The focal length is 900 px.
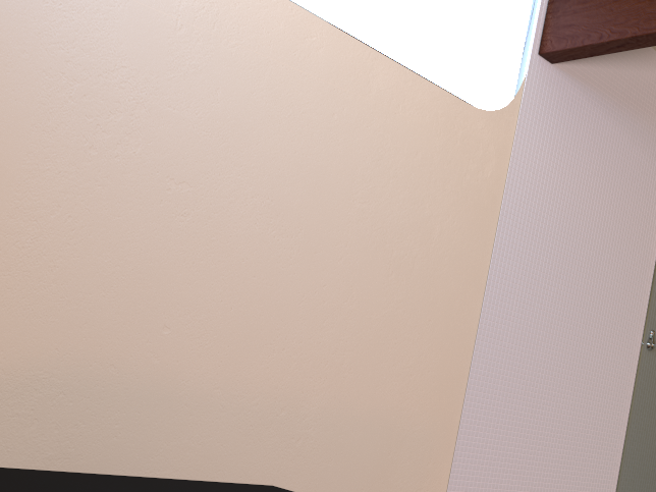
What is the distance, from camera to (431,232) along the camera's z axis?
2695mm

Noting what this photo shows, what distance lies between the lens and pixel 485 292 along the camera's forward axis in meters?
2.87

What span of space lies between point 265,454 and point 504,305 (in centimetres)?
106

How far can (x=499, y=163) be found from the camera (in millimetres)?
2929

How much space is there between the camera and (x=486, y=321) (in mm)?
2877

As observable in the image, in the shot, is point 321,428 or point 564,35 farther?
point 564,35

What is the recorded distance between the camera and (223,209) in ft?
7.14

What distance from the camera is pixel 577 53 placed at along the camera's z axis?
3011 millimetres

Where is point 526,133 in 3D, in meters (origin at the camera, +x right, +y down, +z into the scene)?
(0.66, -0.37, 3.02)

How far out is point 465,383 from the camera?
9.23 ft

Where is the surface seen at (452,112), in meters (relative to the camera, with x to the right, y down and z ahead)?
(0.38, -0.40, 2.77)

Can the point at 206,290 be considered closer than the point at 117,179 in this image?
No

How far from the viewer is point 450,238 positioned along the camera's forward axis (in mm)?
2758

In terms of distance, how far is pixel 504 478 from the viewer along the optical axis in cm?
297

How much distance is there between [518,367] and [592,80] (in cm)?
109

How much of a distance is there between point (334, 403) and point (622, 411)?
5.20 feet

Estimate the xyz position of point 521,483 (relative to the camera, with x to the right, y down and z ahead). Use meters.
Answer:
(0.67, 0.82, 3.04)

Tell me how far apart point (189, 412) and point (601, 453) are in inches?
76.1

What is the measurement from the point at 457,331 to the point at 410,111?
686mm

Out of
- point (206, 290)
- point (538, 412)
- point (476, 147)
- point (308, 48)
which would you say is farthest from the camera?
point (538, 412)

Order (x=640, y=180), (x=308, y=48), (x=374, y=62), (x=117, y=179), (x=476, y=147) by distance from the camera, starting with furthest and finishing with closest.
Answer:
(x=640, y=180), (x=476, y=147), (x=374, y=62), (x=308, y=48), (x=117, y=179)

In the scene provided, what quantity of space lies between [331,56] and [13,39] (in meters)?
0.87

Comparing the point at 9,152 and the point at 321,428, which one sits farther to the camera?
the point at 321,428
